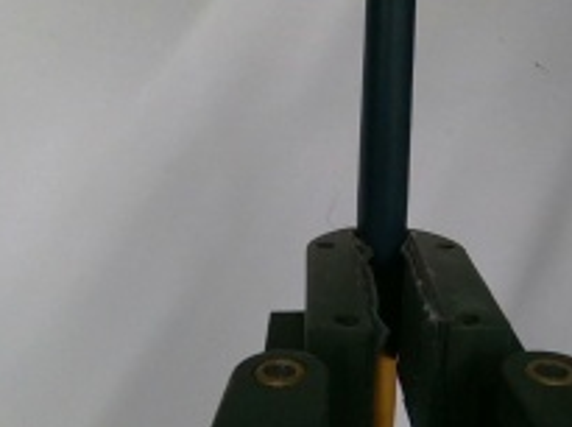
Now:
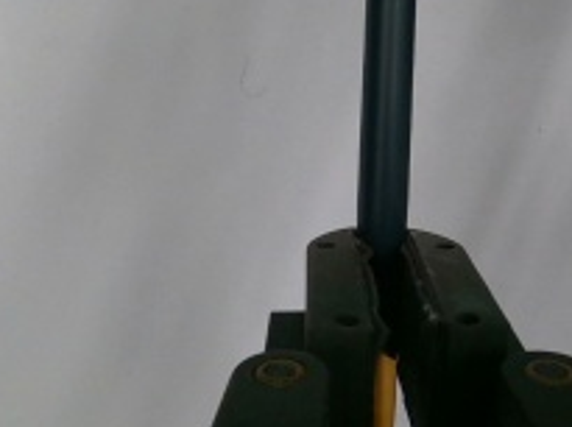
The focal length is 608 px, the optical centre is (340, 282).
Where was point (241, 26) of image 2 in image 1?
[335, 171]
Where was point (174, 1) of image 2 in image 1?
[281, 146]
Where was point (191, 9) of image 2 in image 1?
[294, 154]
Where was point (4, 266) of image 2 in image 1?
[84, 354]
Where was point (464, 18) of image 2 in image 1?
[530, 184]
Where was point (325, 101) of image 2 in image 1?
hidden
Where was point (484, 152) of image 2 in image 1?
[546, 300]
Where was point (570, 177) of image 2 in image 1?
out of view
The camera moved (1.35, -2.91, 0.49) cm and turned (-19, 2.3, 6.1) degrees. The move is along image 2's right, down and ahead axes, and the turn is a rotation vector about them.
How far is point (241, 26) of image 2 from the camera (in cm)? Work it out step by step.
In image 1: (335, 171)
Lens distortion: small
Corrected for the turn = (335, 171) rotated by (19, -2.3, -6.1) degrees = (283, -57)
Disparity in y = -57 − 26 = -83 px
Pixels from centre = -57 − 282 = -339 px
Depth = (focal length × move down − pixels from centre × move ahead) ÷ disparity = (608 × (-2.91) − (-339) × 0.49) ÷ (-83) = (-1769.28 − (-166.11)) ÷ (-83) = -1603.17 ÷ (-83) = 19.3 cm
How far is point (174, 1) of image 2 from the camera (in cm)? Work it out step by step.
In image 1: (281, 146)
Lens distortion: small
Corrected for the turn = (281, 146) rotated by (19, -2.3, -6.1) degrees = (218, -83)
Disparity in y = -83 − 1 = -84 px
Pixels from centre = -83 − 282 = -365 px
Depth = (focal length × move down − pixels from centre × move ahead) ÷ disparity = (608 × (-2.91) − (-365) × 0.49) ÷ (-84) = (-1769.28 − (-178.85)) ÷ (-84) = -1590.43 ÷ (-84) = 18.9 cm
